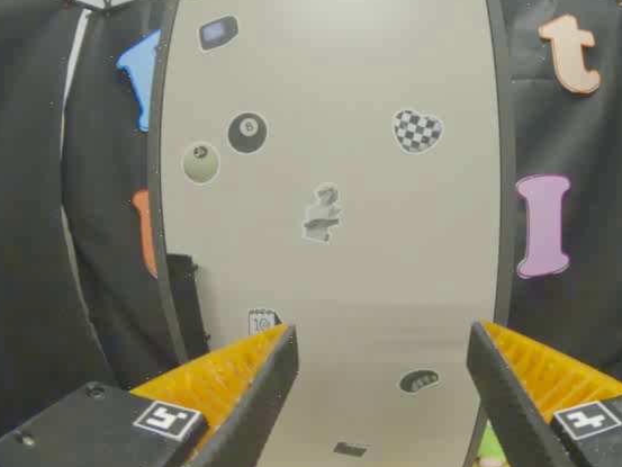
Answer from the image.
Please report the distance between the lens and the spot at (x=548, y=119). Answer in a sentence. Measured from the camera, the spot at (x=548, y=119) is 36.8 inches away.
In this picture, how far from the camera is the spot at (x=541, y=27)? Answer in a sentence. The camera sees the spot at (x=541, y=27) at a depth of 34.7 inches.
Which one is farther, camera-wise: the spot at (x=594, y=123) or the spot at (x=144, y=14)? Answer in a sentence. Between the spot at (x=594, y=123) and the spot at (x=144, y=14), the greater distance from the camera belongs to the spot at (x=144, y=14).
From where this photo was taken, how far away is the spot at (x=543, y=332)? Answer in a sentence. Seen from the camera, the spot at (x=543, y=332) lies at a depth of 40.2 inches.
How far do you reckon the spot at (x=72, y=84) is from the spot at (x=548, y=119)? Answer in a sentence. The spot at (x=72, y=84) and the spot at (x=548, y=119) are 66.4 inches apart.
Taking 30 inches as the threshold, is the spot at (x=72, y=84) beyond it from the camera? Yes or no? Yes.
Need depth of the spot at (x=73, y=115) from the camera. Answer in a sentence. Relative to the camera, the spot at (x=73, y=115) sits at a depth of 42.0 inches.
